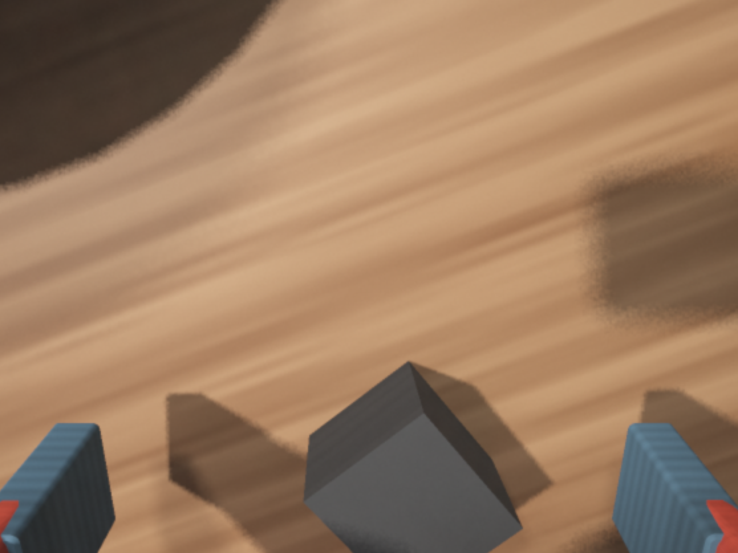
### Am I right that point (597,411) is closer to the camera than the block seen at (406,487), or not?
No.

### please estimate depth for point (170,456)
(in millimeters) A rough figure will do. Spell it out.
One hundred thirty-one millimetres.

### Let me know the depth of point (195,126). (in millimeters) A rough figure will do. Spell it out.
One hundred fourteen millimetres.

